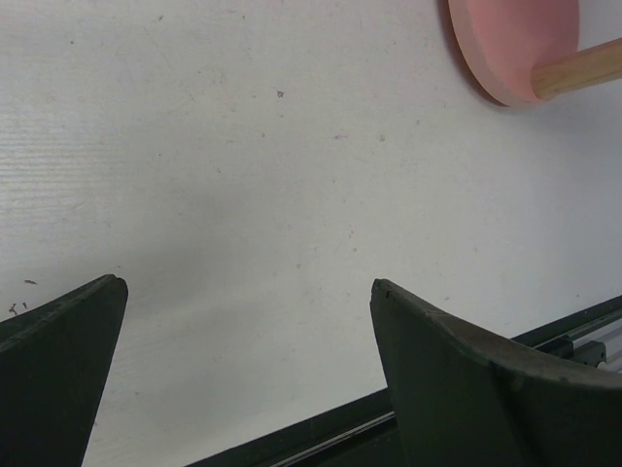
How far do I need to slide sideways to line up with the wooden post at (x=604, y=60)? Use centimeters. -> 27.0 centimeters right
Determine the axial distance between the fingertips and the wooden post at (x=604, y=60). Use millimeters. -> around 233 millimeters
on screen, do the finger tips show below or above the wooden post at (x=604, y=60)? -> below
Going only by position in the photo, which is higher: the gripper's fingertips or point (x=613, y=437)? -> the gripper's fingertips
